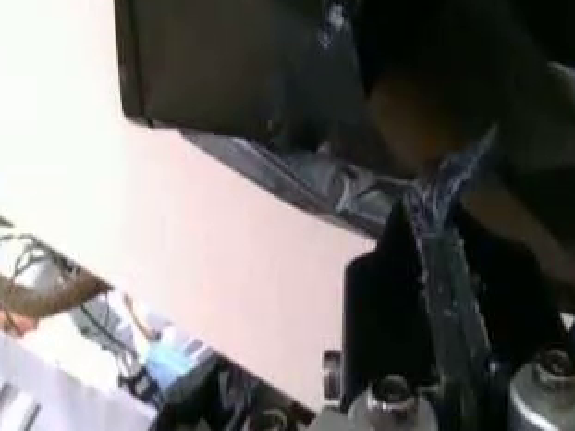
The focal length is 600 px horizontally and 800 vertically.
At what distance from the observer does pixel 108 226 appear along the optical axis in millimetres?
591

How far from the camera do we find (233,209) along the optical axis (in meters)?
0.513

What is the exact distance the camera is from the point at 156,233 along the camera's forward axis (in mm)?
573

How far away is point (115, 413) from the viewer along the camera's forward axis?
121.3 centimetres

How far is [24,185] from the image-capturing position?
59.8 cm

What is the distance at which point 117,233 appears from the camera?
59.4 centimetres

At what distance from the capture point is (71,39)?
0.465 meters

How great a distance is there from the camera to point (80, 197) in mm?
579
